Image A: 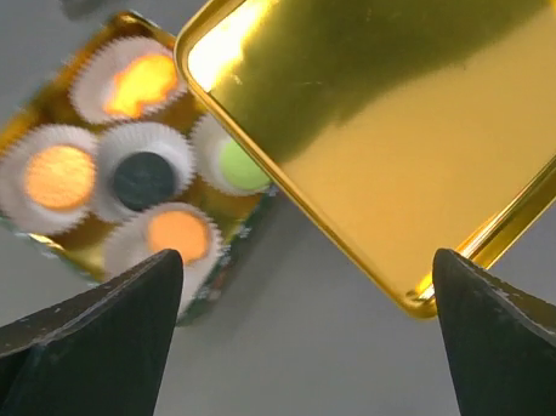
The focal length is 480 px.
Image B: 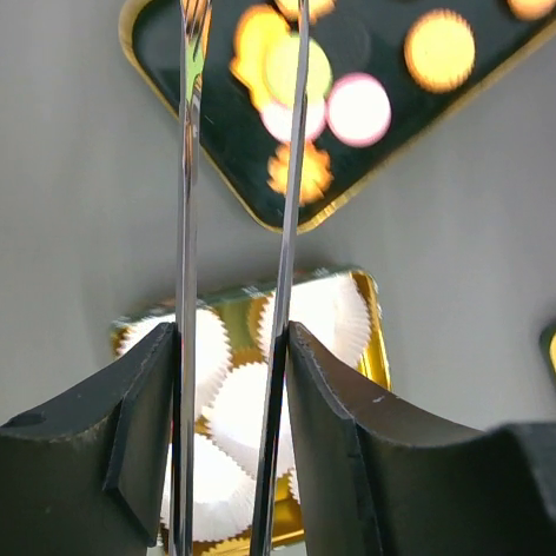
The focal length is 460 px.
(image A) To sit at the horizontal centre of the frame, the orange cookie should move right.
